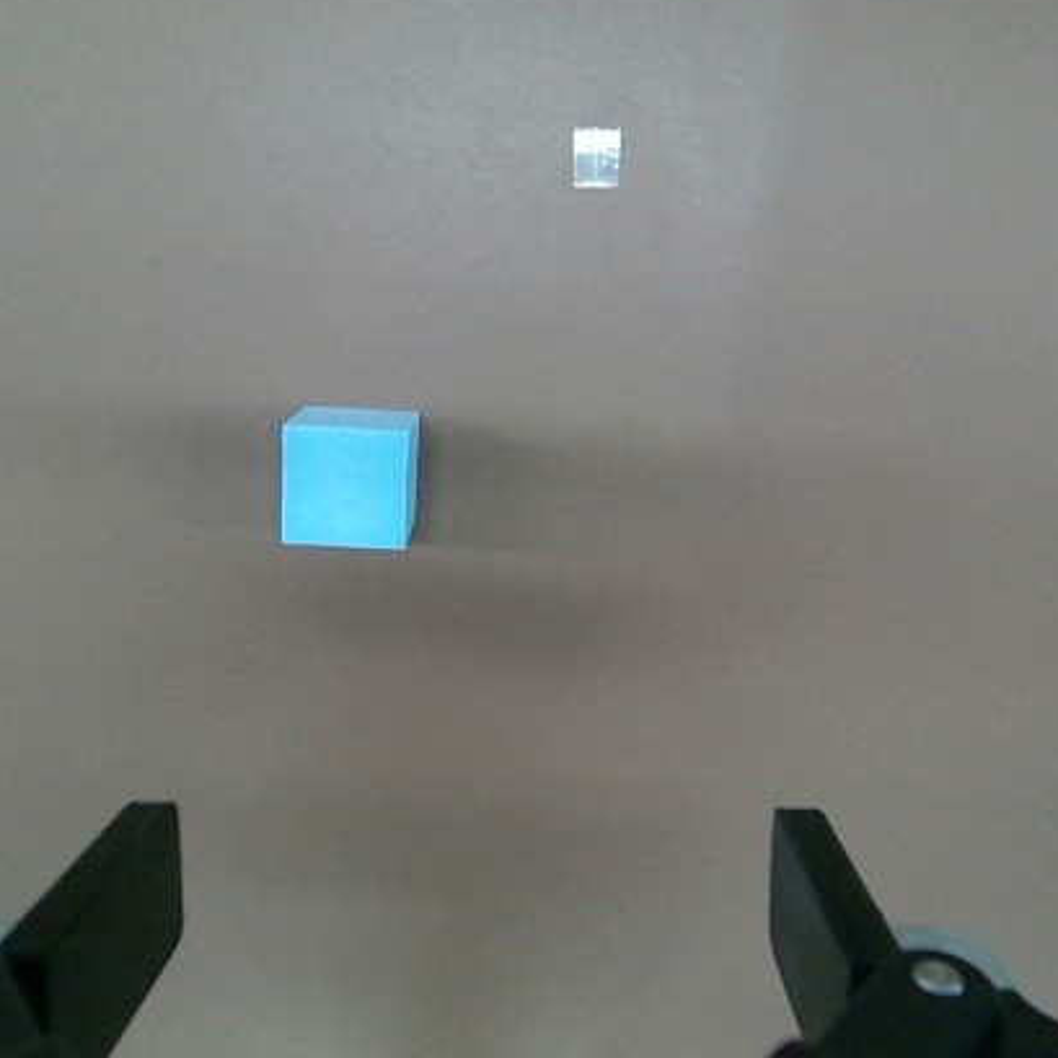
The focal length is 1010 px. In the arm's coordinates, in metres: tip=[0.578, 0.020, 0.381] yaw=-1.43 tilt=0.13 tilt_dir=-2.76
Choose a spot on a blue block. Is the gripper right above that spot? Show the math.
Blue block: at (345, 479)
Spot straight below the gripper: (500, 407)
Error right in the picture ≈ -0.076 m
Error up in the picture ≈ -0.023 m
Picture right, in the arm's axes = (cos(yaw), sin(yaw)) = (cos(-1.43), sin(-1.43)) = (0.140, -0.990)
Picture up, in the arm's axes = (-sin(yaw), cos(yaw)) = (0.990, 0.140)
Move = error right × picture right + error up × picture up = -0.076 × (0.140, -0.990) + (-0.023) × (0.990, 0.140) = (-0.033, 0.072) m
New position = tip + move = (0.578, 0.020) + (-0.033, 0.072) = (0.545, 0.092) m
Distance to move = √((-0.033)² + 0.072²) = 0.079 m
Lined up (within 0.02 m)? 0.079 ≥ 0.02, so no
